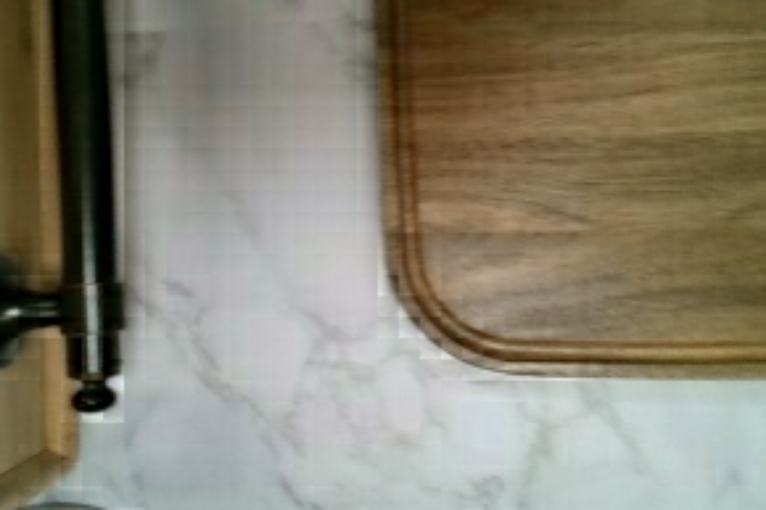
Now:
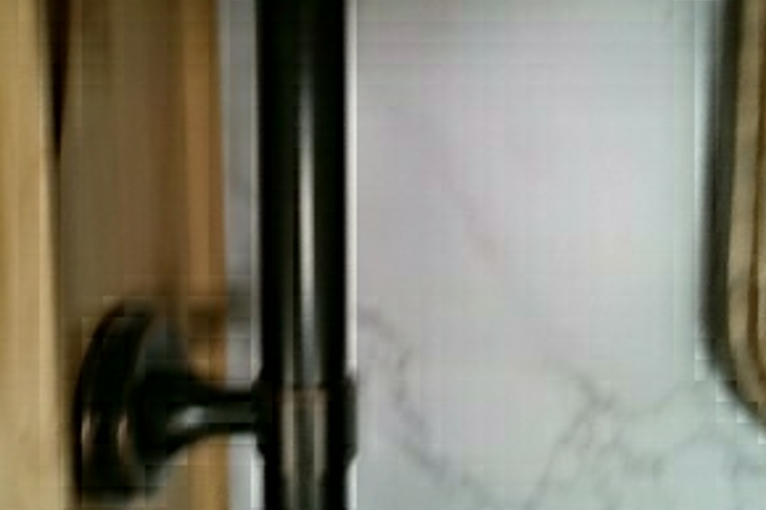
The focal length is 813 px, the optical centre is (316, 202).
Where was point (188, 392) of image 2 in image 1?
[17, 294]
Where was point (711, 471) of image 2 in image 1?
[406, 377]
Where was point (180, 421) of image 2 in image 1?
[8, 314]
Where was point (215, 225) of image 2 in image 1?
hidden
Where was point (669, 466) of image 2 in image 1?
[379, 376]
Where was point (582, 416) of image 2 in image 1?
[319, 344]
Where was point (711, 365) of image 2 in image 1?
[399, 301]
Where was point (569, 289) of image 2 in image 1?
[304, 255]
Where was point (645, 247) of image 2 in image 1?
[350, 223]
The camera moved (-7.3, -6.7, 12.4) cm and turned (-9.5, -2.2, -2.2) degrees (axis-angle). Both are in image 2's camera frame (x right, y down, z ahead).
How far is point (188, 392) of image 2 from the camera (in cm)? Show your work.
Same point in image 1: (17, 294)
Lens distortion: small
With the camera's turn undone = (17, 294) rotated by (9.5, 2.2, 2.2) degrees = (52, 148)
Disparity in y = 148 - 392 = -244 px
Pixels from centre = 148 - 202 = -54 px
Depth = (focal length * move down - pixels from centre * move ahead) / disparity = (813 * (-6.7) - (-54) * 12.4) / (-244) = (-5447.1 - (-669.6)) / (-244) = -4777.5 / (-244) = 19.6 cm
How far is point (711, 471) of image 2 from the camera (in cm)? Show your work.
Same point in image 1: (406, 377)
Lens distortion: small
With the camera's turn undone = (406, 377) rotated by (9.5, 2.2, 2.2) degrees = (431, 244)
Disparity in x = 431 - 711 = -280 px
Pixels from centre = 431 - 316 = 115 px
Depth = (focal length * move right - pixels from centre * move ahead) / disparity = (813 * (-7.3) - 115 * 12.4) / (-280) = (-5934.9 - 1426) / (-280) = -7360.9 / (-280) = 26.3 cm
